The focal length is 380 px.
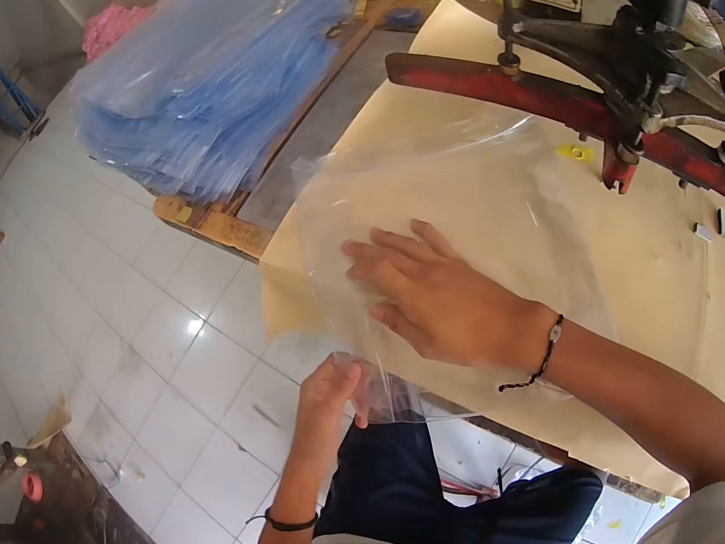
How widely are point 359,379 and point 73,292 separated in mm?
1916

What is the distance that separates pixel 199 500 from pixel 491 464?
959 mm

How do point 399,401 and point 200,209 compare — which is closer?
point 399,401

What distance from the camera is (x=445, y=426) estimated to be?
3.426 ft

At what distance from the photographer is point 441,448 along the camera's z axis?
102.1cm

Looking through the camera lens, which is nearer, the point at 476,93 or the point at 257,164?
the point at 476,93

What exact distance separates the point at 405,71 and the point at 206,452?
127.6 cm

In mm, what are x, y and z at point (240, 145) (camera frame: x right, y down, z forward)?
(-136, -147, 400)

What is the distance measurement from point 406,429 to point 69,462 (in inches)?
60.86

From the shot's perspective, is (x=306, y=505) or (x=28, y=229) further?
(x=28, y=229)

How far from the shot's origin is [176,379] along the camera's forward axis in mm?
1283

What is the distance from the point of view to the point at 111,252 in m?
1.59

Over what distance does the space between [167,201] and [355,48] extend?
363 millimetres

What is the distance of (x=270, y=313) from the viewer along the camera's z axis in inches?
15.43

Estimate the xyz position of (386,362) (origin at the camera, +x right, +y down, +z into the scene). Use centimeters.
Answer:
(2.3, 8.2, 34.2)

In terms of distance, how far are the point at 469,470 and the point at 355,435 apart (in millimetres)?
614

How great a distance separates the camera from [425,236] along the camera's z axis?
342 mm

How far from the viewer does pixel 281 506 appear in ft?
1.07

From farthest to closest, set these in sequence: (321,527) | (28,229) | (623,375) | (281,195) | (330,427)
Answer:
1. (28,229)
2. (321,527)
3. (281,195)
4. (330,427)
5. (623,375)

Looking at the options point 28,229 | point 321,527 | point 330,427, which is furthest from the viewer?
point 28,229

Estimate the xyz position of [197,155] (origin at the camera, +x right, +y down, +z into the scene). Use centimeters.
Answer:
(-16.4, -12.0, 34.7)

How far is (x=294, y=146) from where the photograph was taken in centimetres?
44.8

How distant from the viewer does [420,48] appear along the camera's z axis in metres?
0.47
